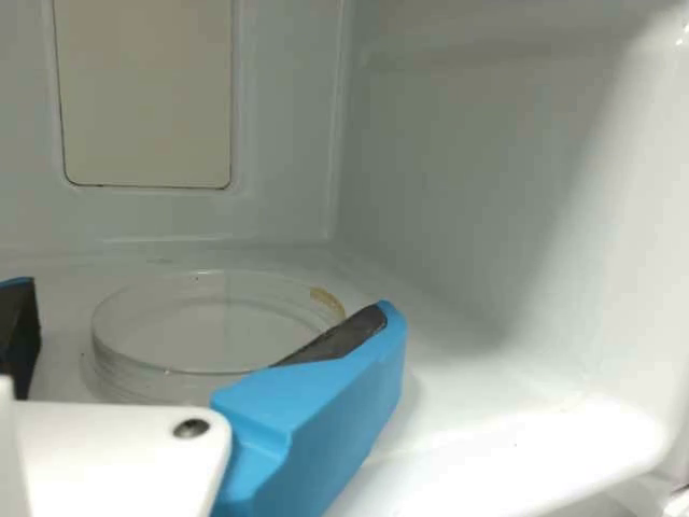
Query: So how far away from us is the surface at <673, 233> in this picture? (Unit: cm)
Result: Roughly 15.8 cm.
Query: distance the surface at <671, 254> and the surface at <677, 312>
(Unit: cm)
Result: About 1.9 cm apart.
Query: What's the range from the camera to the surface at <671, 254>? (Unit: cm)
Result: Its depth is about 15.9 cm.
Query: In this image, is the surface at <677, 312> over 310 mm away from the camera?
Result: nope
